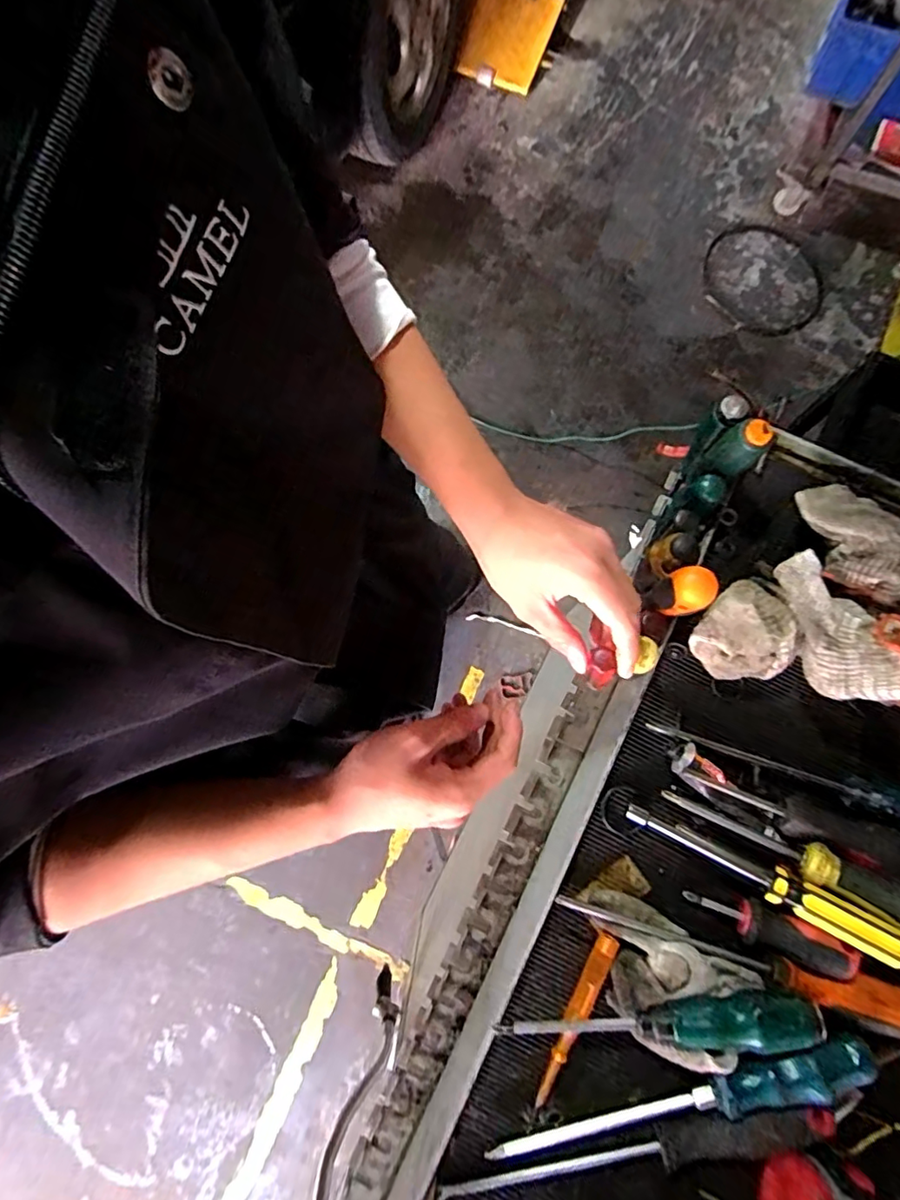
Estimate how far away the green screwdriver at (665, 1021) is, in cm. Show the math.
Edge pixels: (500, 1025), (825, 1025)
Physical span across the line of sight ~ 20.3 cm
Span in pixels = 825 - 500 = 325 px
Focal length ~ 560 px
Depth = focal length * physical span / span in pixels = 560 * 20.3 / 325 = 35.0 cm
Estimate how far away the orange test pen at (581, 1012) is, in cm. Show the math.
Edge pixels: (611, 936), (535, 1111)
Physical span across the line of sight ~ 12.7 cm
Span in pixels = sqrt((611 - 535)**2 + (1111 - 936)**2) = 191 px
Depth = focal length * physical span / span in pixels = 560 * 12.7 / 191 = 37.2 cm
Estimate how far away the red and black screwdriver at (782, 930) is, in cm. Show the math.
Edge pixels: (683, 891), (857, 973)
Physical span across the line of sight ~ 13.0 cm
Span in pixels = sqrt((857 - 683)**2 + (973 - 891)**2) = 192 px
Depth = focal length * physical span / span in pixels = 560 * 13.0 / 192 = 37.9 cm
